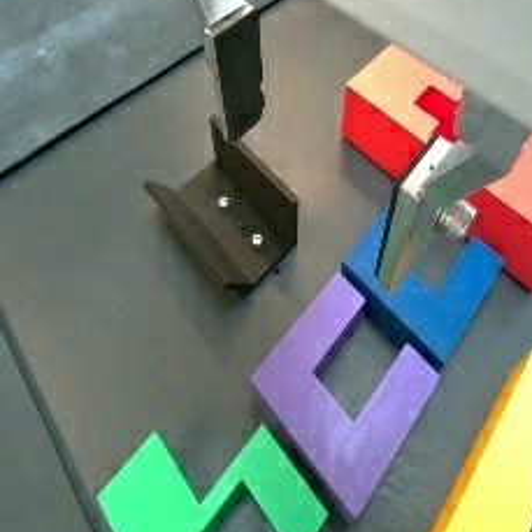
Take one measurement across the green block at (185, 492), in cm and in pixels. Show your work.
Real span ≈ 13.2 cm
Endpoints: (103, 492), (310, 492)
Span in pixels = 310 - 103 = 207 px
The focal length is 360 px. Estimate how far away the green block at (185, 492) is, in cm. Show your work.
Depth = focal length × real span / span in pixels = 360 × 13.2 / 207 = 23.0 cm
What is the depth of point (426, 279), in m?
0.336
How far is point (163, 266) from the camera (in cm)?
34.2
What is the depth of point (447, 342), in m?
0.277
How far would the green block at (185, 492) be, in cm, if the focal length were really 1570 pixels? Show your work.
Depth = focal length × real span / span in pixels = 1570 × 13.2 / 207 = 100.1 cm
